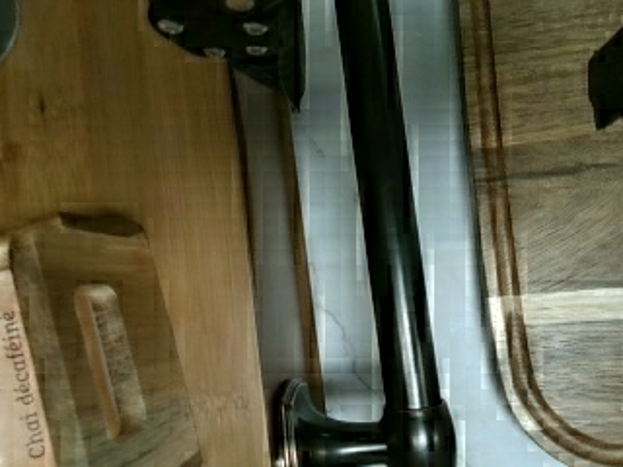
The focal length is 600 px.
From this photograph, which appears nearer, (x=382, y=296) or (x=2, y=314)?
(x=2, y=314)

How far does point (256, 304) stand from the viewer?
0.193 meters

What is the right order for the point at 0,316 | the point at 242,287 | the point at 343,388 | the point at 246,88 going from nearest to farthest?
the point at 0,316 → the point at 242,287 → the point at 246,88 → the point at 343,388

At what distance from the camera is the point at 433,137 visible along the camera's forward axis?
30.4cm

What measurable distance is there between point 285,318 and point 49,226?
0.405ft

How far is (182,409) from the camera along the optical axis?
0.184m

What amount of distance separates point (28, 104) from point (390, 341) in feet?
0.500

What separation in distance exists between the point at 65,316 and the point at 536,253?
8.61 inches

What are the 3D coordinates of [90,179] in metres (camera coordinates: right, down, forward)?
(-0.072, -0.018, 0.199)

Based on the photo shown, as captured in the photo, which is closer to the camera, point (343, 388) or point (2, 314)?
point (2, 314)

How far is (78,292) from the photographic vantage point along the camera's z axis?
0.148m

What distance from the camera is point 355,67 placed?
233mm

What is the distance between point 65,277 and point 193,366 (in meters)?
0.060

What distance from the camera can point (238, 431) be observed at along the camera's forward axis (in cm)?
18.8

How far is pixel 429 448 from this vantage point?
0.220m

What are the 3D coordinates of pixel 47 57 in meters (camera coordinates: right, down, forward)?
(-0.089, -0.059, 0.205)

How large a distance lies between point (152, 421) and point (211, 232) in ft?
0.193

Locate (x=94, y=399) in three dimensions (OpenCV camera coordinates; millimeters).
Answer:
(-50, 39, 142)

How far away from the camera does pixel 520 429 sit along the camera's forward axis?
29.4cm

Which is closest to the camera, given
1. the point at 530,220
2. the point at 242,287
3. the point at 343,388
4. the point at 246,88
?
the point at 242,287

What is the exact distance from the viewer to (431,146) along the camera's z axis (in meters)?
0.304

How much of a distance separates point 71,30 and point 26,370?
11.3 cm

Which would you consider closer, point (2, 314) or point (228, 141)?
point (2, 314)
